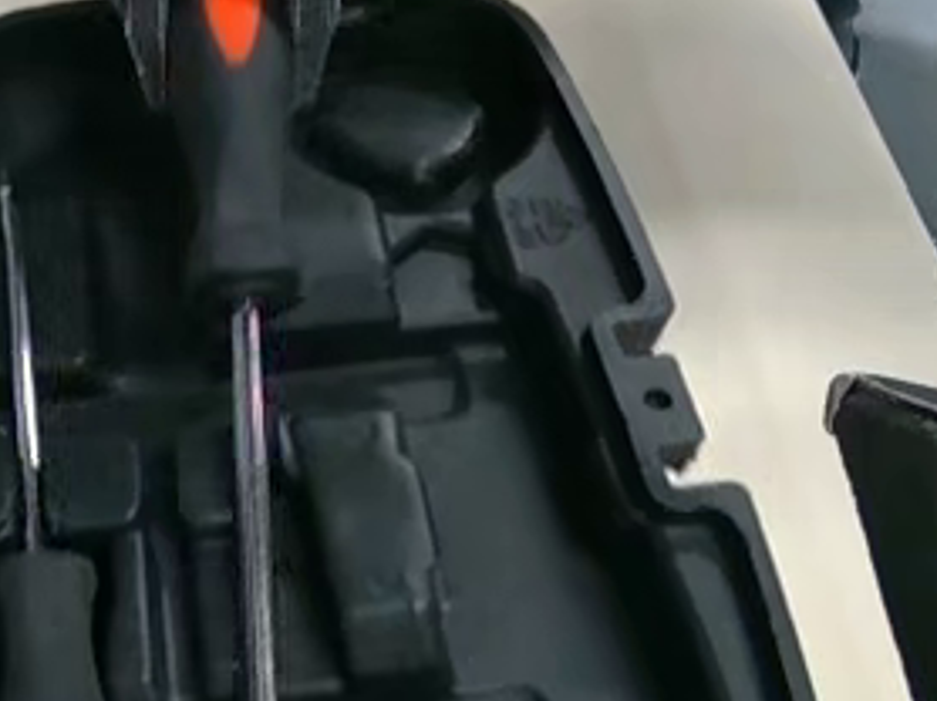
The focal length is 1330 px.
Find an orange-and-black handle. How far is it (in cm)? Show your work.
Location: (230, 55)
Endpoints: (170, 104), (291, 101)
Size in the image = √((291 − 170)² + (104 − 101)²) = 121 px
True size ≈ 2.3 cm
Distance from the camera = focal length × true size ÷ size in the image = 1330 × 2.3 ÷ 121 = 25.3 cm
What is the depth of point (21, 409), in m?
0.252
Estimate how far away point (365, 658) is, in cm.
22.3
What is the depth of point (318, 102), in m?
0.300
